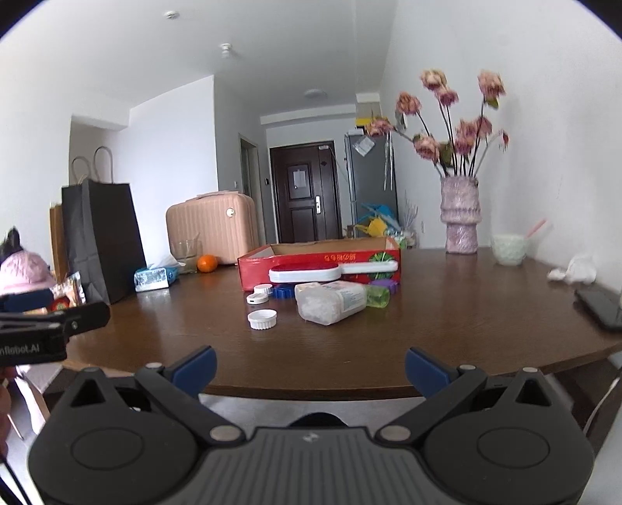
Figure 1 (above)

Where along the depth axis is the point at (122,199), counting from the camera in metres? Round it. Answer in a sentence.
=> The depth of the point at (122,199) is 0.7 metres.
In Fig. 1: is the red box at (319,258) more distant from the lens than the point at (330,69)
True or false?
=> false
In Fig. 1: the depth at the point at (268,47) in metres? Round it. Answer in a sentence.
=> The distance from the camera to the point at (268,47) is 2.2 metres.
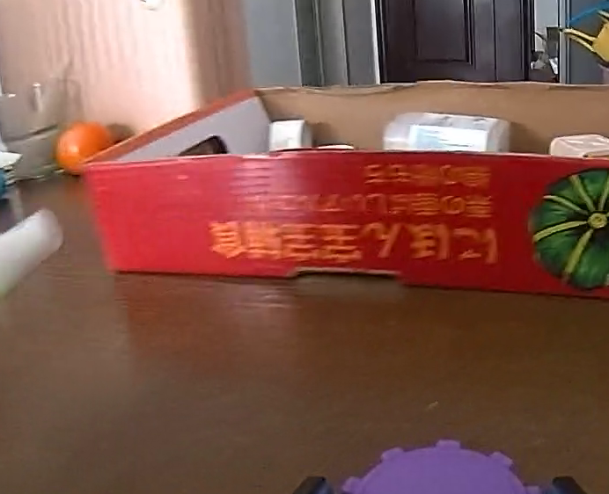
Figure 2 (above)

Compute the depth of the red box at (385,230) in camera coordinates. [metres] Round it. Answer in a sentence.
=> The camera sees the red box at (385,230) at a depth of 0.3 metres.
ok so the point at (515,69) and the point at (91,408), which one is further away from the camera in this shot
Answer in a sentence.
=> For the point at (515,69) versus the point at (91,408), the deeper object is the point at (515,69).
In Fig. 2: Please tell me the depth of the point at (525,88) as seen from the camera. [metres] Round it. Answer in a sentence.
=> The photo places the point at (525,88) at a depth of 0.5 metres.
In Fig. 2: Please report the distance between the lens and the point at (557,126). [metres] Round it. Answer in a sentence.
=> The point at (557,126) lies at roughly 0.5 metres from the camera.
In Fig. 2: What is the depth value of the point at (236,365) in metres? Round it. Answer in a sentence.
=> The distance between the lens and the point at (236,365) is 0.3 metres.
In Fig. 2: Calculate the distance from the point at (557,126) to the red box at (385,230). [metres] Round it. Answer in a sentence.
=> The straight-line distance between the point at (557,126) and the red box at (385,230) is 0.2 metres.
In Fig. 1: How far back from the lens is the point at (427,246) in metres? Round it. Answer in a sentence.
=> The range from the camera to the point at (427,246) is 2.0 metres.
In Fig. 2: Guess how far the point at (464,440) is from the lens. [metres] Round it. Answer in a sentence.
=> The estimated depth of the point at (464,440) from the camera is 0.2 metres.
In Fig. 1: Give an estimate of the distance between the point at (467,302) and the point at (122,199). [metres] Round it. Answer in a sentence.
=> The point at (467,302) and the point at (122,199) are 0.9 metres apart.
